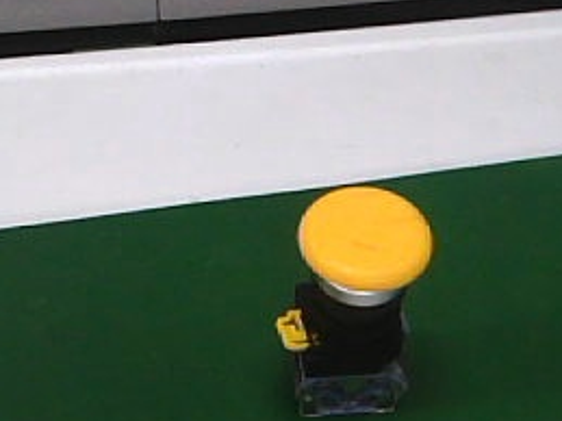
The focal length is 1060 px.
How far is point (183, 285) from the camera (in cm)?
38.1
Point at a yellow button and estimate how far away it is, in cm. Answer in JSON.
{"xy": [363, 239], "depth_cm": 29.0}
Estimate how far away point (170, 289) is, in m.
0.379
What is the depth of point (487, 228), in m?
0.402
